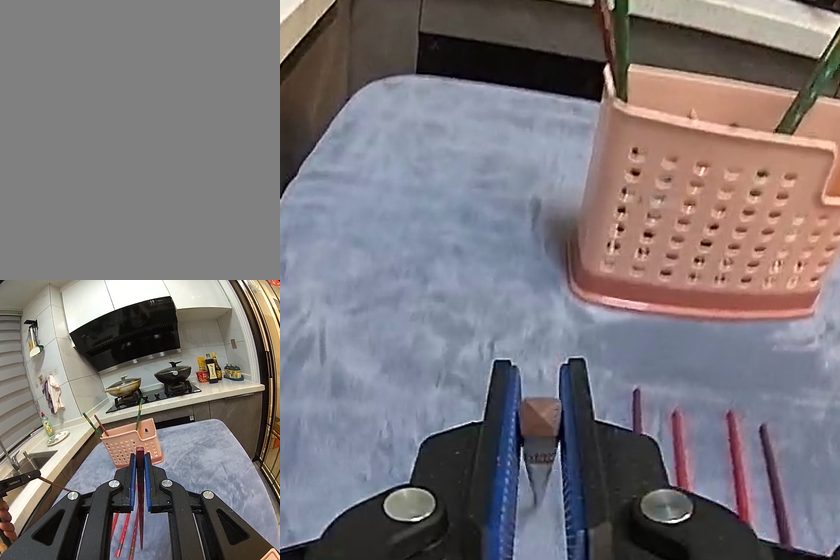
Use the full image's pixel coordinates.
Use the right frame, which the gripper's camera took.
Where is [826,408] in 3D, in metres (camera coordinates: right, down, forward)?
(0.175, 0.088, 0.400)

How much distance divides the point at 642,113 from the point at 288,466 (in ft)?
0.875

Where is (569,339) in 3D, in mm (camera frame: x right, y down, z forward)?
(6, 37, 412)

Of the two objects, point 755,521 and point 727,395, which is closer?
point 755,521

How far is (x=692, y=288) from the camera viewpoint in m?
0.429

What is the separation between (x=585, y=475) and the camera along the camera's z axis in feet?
0.287

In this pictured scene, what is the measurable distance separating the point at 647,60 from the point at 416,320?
57.5cm

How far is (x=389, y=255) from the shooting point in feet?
1.425

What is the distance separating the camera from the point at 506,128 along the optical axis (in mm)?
571

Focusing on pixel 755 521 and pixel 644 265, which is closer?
pixel 755 521

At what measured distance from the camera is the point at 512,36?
0.809 meters

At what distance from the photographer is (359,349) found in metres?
0.374

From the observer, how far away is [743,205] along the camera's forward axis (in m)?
0.382

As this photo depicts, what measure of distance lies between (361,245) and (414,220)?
0.046 m

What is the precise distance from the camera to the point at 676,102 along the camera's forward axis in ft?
1.311

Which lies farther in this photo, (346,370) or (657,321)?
(657,321)

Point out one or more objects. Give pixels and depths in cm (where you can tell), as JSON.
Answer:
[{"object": "pink perforated holder", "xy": [711, 216], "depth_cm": 38.7}, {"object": "brown chopstick", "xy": [538, 420]}, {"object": "blue cloth", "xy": [347, 348], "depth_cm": 37.3}]

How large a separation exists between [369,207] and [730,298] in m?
0.267
